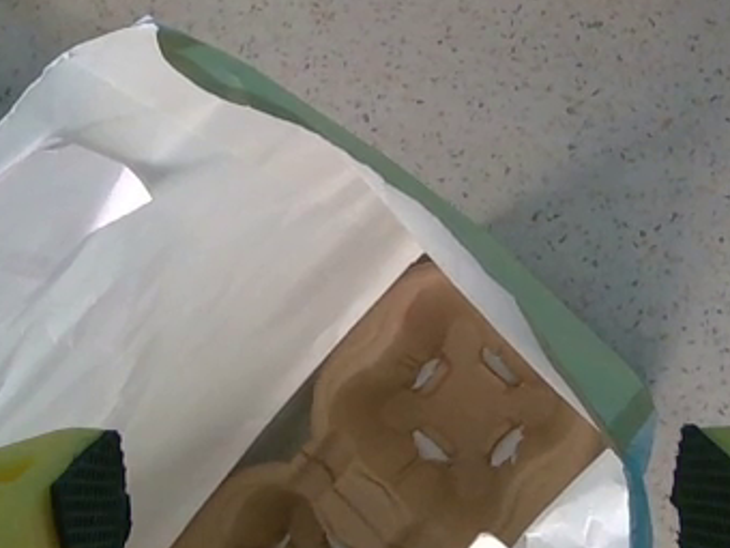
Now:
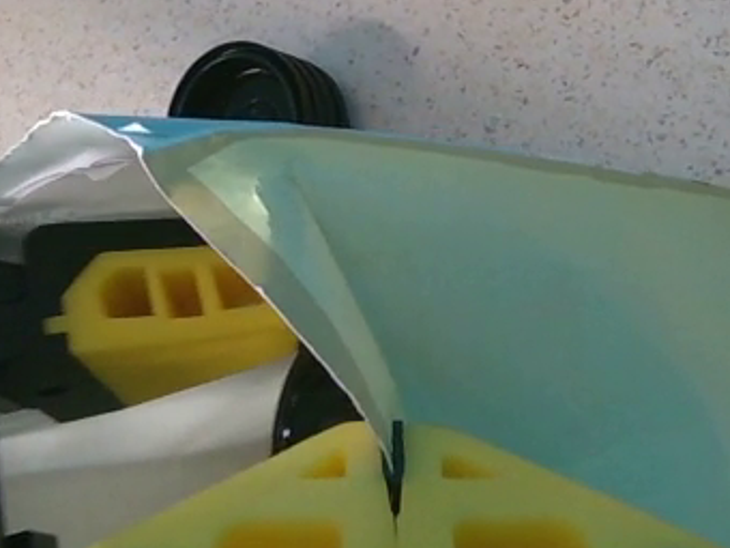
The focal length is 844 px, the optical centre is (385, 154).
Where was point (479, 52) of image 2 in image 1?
hidden
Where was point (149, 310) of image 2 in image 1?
moved
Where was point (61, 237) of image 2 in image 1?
moved
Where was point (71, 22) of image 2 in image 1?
out of view
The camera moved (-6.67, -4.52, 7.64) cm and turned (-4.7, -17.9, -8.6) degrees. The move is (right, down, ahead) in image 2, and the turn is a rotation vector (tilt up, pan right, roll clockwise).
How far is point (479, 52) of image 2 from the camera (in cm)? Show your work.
Same point in image 1: hidden, so can't triangulate
Depth by eye ≈ 43.2 cm
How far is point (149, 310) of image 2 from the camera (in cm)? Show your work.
Same point in image 1: it moved, so can't triangulate
Depth by eye ≈ 16.6 cm
